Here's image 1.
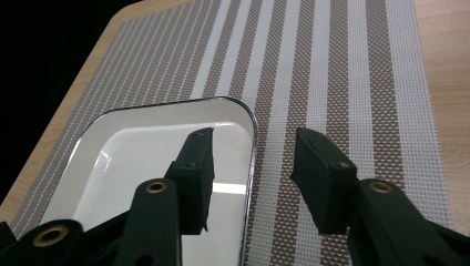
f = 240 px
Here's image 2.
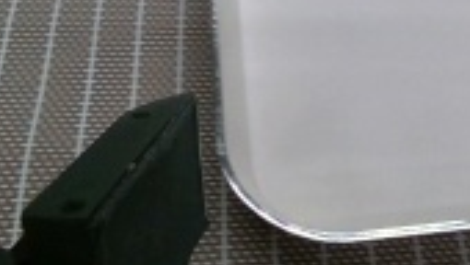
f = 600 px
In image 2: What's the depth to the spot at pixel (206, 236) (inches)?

6.4 in

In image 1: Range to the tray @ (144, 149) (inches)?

7.2 in

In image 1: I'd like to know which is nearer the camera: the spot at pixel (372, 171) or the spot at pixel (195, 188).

The spot at pixel (195, 188)

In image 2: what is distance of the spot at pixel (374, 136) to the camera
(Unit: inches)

6.9 in

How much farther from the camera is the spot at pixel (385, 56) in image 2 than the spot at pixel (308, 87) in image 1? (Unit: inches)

1.5 in

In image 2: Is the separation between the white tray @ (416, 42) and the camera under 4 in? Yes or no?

No

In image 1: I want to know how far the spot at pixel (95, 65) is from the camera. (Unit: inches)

11.0 in

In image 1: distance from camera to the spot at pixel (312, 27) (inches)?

6.8 in

